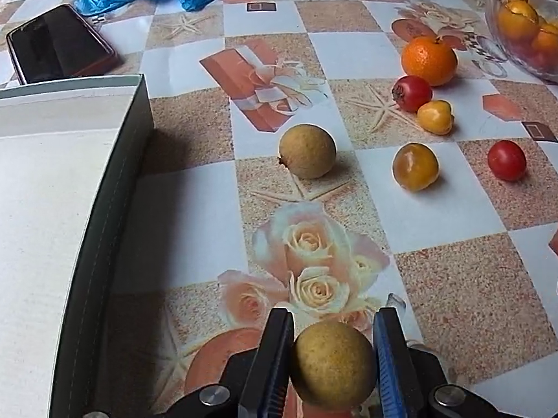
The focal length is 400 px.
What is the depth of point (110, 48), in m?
0.242
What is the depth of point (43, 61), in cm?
23.2
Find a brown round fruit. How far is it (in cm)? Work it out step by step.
Pixel: (305, 150)
Edges: (279, 151), (336, 151)
Apparent size = 336 - 279 = 57 px
Real size ≈ 2.7 cm
Depth = focal length × real size / apparent size = 400 × 2.7 / 57 = 18.9 cm
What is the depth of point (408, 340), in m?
0.154
